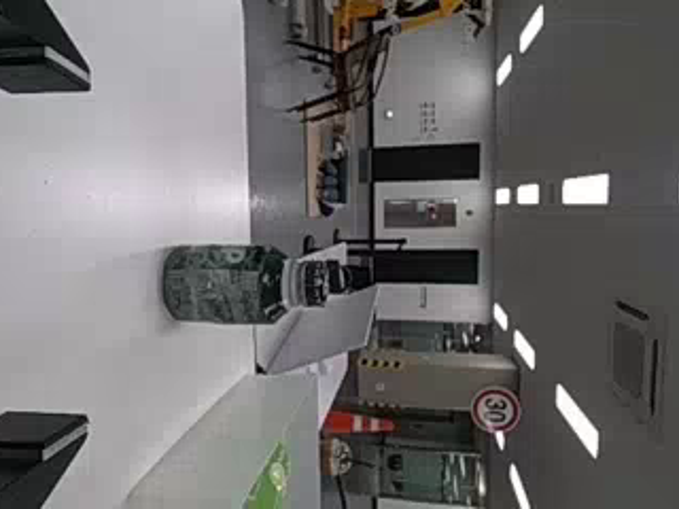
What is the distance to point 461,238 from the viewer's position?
9.661 metres

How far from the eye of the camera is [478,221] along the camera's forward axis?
958.3 centimetres

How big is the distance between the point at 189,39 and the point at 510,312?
26.800 ft

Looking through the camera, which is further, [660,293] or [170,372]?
[660,293]

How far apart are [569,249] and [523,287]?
200.6cm

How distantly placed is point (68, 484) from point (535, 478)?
7.242m

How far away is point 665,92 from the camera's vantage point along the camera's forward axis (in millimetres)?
3441

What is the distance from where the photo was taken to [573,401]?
4.983 metres

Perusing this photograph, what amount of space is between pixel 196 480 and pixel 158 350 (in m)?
0.104

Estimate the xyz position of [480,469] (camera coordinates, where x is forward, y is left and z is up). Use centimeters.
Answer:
(941.8, -282.1, -434.5)

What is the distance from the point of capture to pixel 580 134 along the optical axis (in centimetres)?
491.8

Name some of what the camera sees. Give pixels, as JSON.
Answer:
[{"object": "green bottle", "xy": [270, 480]}]

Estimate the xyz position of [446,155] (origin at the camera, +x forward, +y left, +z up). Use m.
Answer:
(9.591, -2.181, 2.031)

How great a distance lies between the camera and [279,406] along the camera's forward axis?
1.537 ft

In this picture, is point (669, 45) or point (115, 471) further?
point (669, 45)

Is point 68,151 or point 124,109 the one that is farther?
point 124,109

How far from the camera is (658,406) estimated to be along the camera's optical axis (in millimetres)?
3389

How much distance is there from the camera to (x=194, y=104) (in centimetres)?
42.8
